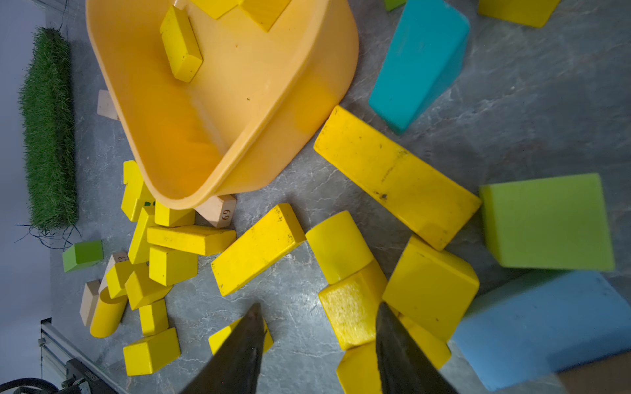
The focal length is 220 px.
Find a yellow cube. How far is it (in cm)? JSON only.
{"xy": [277, 234], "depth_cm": 15.5}
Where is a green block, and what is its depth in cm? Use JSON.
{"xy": [546, 227], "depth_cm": 7.9}
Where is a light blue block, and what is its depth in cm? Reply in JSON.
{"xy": [421, 67], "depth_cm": 10.2}
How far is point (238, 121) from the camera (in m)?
0.191
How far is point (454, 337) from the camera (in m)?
0.104
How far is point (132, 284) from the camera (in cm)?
22.9
